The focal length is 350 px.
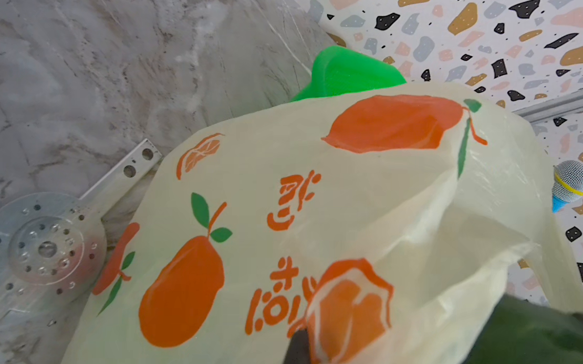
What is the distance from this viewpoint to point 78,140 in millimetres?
262

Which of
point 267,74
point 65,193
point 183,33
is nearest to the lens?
point 65,193

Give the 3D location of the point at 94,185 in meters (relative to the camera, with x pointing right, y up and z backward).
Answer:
(-0.138, -0.001, -0.261)

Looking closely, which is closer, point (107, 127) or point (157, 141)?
point (107, 127)

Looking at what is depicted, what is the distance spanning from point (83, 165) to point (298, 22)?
0.36 m

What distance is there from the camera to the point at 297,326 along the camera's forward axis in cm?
11.2

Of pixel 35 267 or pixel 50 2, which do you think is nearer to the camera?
pixel 35 267

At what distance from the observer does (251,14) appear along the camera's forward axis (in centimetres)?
42.9

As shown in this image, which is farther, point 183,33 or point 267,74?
point 267,74

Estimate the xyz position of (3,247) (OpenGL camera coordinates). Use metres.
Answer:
(-0.165, -0.034, -0.220)

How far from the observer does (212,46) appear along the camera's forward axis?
371mm

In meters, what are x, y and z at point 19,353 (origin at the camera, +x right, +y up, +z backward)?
(-0.153, -0.090, -0.220)

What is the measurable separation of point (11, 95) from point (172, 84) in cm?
11.8

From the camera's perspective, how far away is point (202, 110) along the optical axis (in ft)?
1.14

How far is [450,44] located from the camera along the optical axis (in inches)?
23.70

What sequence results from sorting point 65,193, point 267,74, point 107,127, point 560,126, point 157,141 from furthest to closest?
point 560,126 > point 267,74 > point 157,141 > point 107,127 > point 65,193

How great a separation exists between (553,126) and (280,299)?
2.804ft

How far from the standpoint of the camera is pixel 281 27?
46.9 centimetres

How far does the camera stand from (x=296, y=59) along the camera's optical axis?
48.5cm

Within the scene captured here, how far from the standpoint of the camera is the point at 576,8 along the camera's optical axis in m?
0.51

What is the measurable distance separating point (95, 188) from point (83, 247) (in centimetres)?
3.9

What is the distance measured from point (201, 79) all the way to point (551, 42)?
0.61m

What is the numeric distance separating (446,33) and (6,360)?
65.3 centimetres
